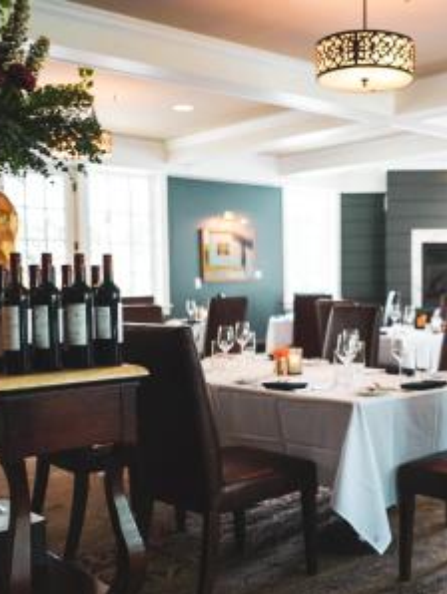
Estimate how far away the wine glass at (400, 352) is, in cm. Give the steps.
Opposite edges: (396, 331), (407, 373)
Real size ≈ 19.1 cm
Size in pixels = √((407 - 396)² + (373 - 331)²) = 43 px
Focal length ≈ 790 px
Distance = focal length × real size / size in pixels = 790 × 19.1 / 43 = 350.9 cm
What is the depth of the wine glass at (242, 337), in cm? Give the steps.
Opposite edges: (245, 320), (242, 353)
Real size ≈ 16.7 cm
Size in pixels = √((245 - 242)² + (353 - 320)²) = 33 px
Distance = focal length × real size / size in pixels = 790 × 16.7 / 33 = 399.8 cm
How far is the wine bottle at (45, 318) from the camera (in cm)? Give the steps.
Opposite edges: (44, 252), (47, 369)
Real size ≈ 31.5 cm
Size in pixels = √((47 - 44)² + (369 - 252)²) = 117 px
Distance = focal length × real size / size in pixels = 790 × 31.5 / 117 = 212.7 cm
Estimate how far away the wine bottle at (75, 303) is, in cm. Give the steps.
Opposite edges: (76, 252), (77, 367)
Real size ≈ 31.6 cm
Size in pixels = √((77 - 76)² + (367 - 252)²) = 115 px
Distance = focal length × real size / size in pixels = 790 × 31.6 / 115 = 217.1 cm
